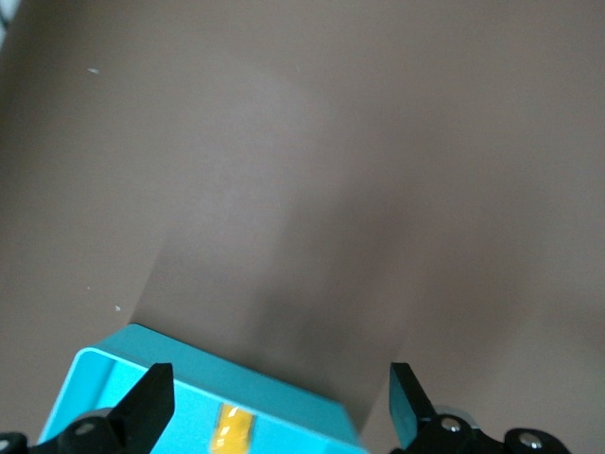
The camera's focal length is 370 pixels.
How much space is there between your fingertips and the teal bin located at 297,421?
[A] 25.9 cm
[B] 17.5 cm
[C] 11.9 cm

A

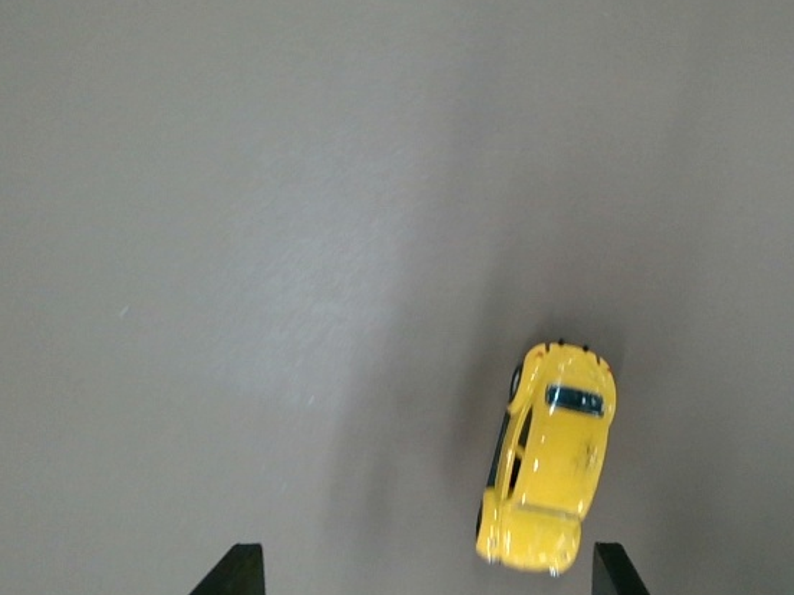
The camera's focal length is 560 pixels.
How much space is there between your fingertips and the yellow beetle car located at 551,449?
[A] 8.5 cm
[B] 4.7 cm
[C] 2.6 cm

A

